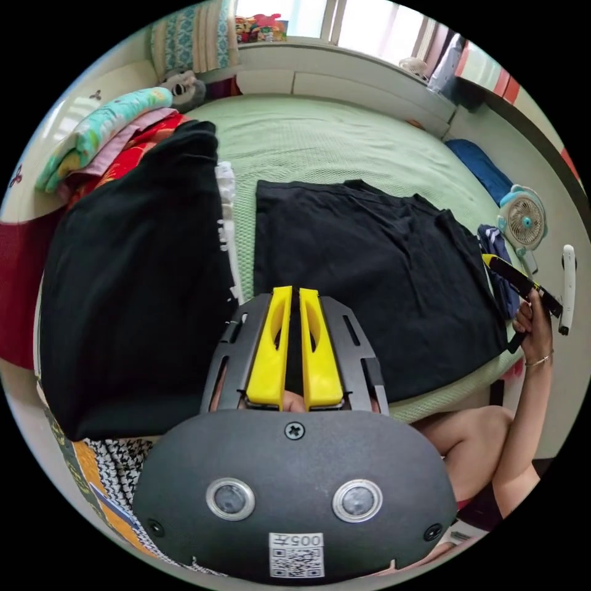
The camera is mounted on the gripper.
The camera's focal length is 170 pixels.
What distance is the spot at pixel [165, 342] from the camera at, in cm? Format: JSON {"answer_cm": 12.1}
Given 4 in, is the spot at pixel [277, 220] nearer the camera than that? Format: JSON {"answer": false}
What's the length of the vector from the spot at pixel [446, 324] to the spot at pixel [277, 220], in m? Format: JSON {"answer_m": 0.335}
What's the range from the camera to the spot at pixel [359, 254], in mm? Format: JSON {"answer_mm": 262}
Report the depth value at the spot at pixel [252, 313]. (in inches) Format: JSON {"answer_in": 3.8}
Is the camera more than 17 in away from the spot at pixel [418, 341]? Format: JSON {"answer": false}
